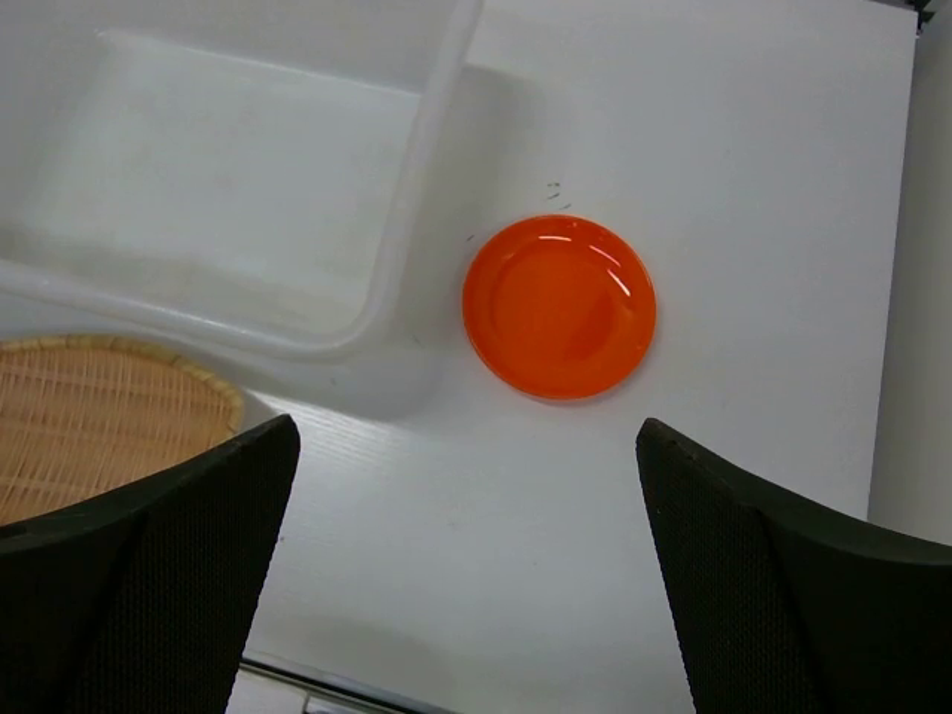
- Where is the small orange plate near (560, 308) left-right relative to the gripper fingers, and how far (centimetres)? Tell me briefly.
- 6.0 centimetres to the right, approximately.
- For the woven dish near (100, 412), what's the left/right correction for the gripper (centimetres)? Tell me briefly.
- Something like 28.8 centimetres to the left.
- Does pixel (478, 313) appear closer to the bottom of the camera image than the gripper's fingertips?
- No.
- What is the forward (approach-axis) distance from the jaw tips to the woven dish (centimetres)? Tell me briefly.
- Roughly 16.2 centimetres ahead of the tips.
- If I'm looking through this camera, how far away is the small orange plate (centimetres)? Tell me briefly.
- Roughly 46.4 centimetres.
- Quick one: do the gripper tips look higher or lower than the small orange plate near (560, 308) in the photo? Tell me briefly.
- In the photo, the gripper tips appear lower than the small orange plate near (560, 308).
